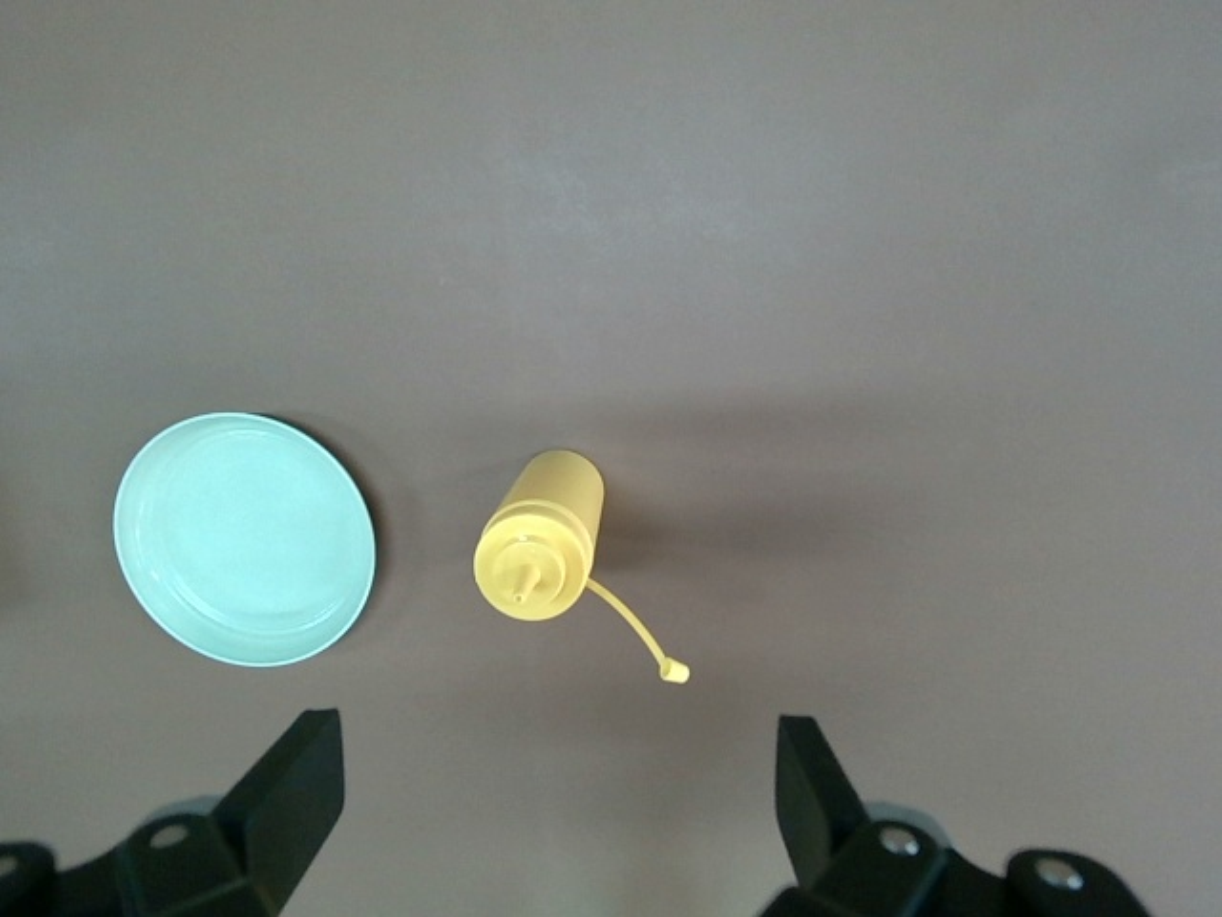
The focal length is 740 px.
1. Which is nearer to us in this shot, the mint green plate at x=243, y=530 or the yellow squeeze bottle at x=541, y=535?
The yellow squeeze bottle, I think.
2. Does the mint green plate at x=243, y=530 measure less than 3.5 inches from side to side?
no
